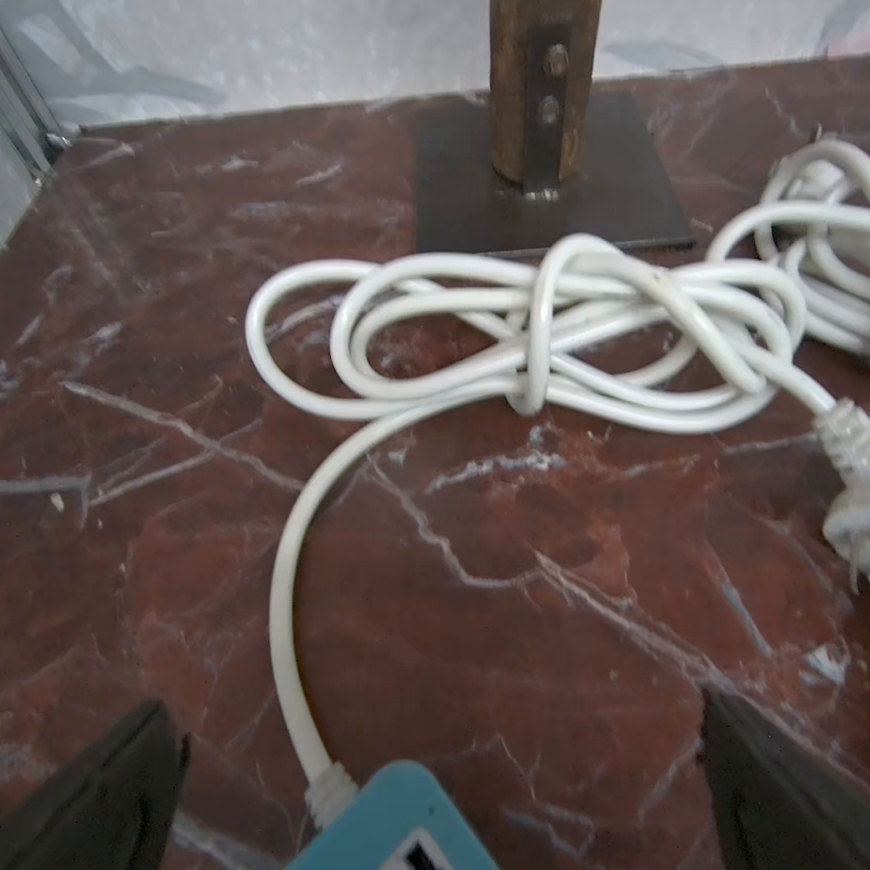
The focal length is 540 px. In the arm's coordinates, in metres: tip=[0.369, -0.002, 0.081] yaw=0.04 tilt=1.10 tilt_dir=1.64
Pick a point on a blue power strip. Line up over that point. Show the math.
Blue power strip: pixel (400, 852)
Where the gripper would land: (454, 771)
Error right in the picture ≈ -0.012 m
Error up in the picture ≈ -0.018 m
Picture right, in the arm's axes = (cos(yaw), sin(yaw)) = (cos(0.04), sin(0.04)) = (0.999, 0.040)
Picture up, in the arm's axes = (-sin(yaw), cos(yaw)) = (-0.040, 0.999)
Move = error right · picture right + error up · picture up = -0.012 · (0.999, 0.040) + (-0.018) · (-0.040, 0.999) = (-0.011, -0.018) m
Target = tip + move = (0.369, -0.002) + (-0.011, -0.018) = (0.358, -0.020) m
Distance to move = √((-0.011)² + (-0.018)²) = 0.021 m
Lined up before moving (within 0.02 m)? 0.021 ≥ 0.02, so no
